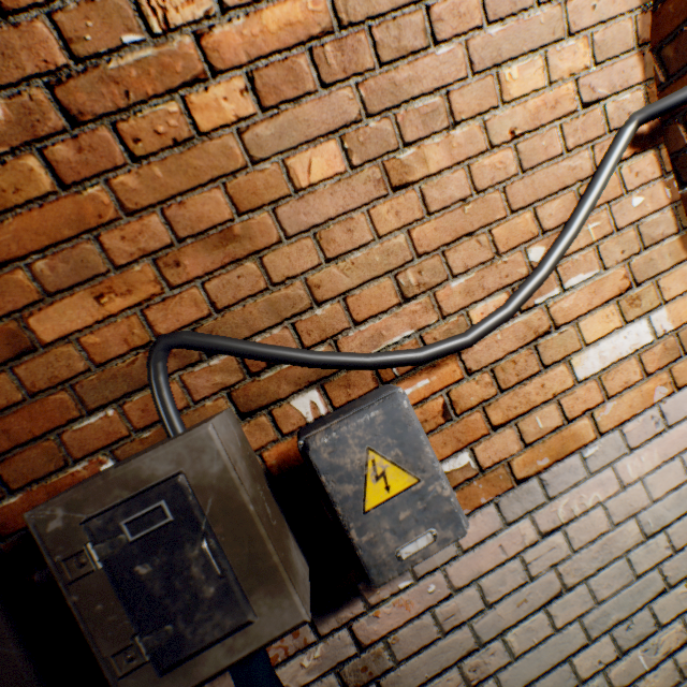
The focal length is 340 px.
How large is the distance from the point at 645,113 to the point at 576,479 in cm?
108

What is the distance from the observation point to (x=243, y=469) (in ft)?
2.47

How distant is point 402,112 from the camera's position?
2.89 ft

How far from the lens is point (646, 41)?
1.00 metres

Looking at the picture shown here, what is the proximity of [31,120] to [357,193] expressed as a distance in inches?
27.6

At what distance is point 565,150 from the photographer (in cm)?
100

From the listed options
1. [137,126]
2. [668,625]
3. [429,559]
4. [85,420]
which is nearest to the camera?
[137,126]

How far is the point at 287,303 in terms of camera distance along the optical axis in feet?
2.97

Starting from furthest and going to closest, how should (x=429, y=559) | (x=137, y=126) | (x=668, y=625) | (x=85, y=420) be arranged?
(x=668, y=625) → (x=429, y=559) → (x=85, y=420) → (x=137, y=126)

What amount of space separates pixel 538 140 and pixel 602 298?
0.52 m

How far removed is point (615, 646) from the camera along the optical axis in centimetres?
108

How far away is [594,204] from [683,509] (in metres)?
1.02

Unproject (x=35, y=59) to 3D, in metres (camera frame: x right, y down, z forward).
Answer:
(-0.60, -0.55, 0.67)

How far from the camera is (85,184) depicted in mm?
751

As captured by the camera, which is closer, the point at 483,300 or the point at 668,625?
the point at 483,300

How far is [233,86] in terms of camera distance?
77cm

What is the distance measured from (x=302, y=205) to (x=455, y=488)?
0.90 meters

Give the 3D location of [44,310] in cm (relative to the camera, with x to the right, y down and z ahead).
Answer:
(-69, -8, 79)

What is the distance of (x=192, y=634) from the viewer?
2.21 ft

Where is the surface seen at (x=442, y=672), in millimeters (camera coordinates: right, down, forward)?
(290, 960, 1002)

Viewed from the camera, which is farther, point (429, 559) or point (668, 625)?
point (668, 625)

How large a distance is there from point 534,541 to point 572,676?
0.44 metres

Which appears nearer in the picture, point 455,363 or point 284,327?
point 284,327
